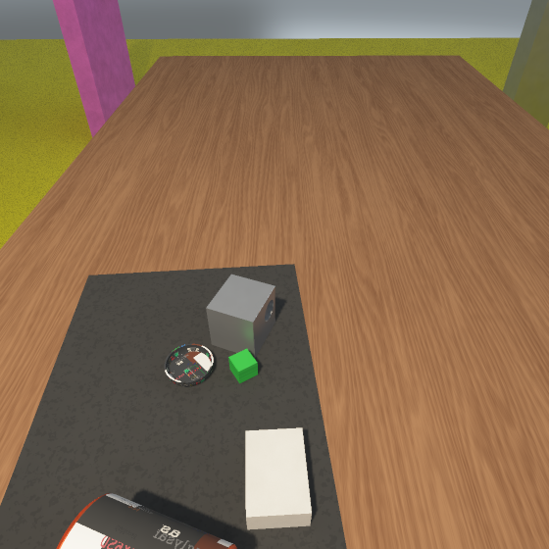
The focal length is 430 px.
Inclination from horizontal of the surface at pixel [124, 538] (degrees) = 11
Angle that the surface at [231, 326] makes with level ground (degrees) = 90
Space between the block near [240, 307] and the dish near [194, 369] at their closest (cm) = 1.4
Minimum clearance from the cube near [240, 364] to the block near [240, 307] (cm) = 0.6
